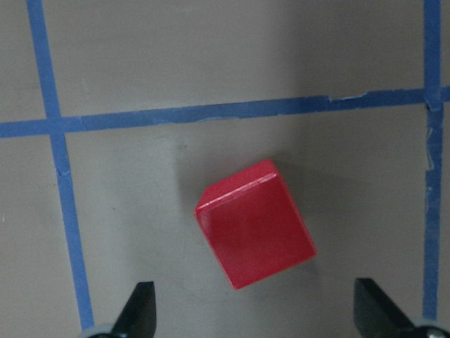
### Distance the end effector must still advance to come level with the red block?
9 mm.

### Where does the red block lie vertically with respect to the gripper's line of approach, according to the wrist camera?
29 mm up.

